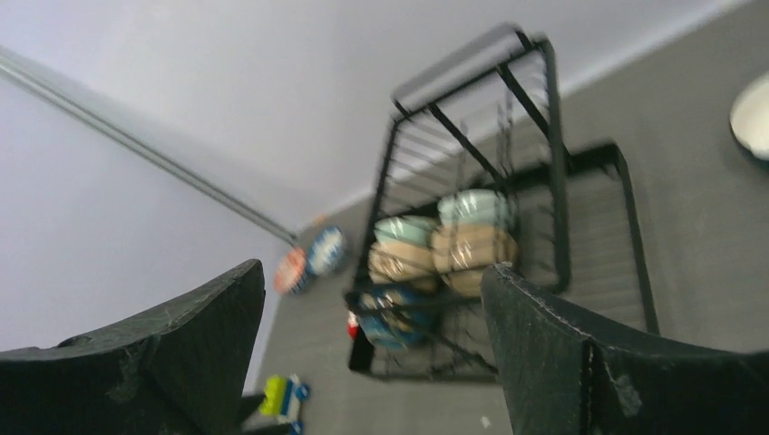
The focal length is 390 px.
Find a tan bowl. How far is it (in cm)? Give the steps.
Pixel: (399, 260)
Opposite edges: (401, 281), (408, 243)
Size in pixels = √((408 − 401)² + (281 − 243)²) = 39 px
True size ≈ 5.9 cm
Depth = focal length × true size / size in pixels = 390 × 5.9 / 39 = 59.0 cm
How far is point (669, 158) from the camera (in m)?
0.483
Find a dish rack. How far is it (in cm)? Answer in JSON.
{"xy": [473, 124], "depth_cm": 77.5}
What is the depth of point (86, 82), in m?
0.817
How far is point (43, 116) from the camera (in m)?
0.815
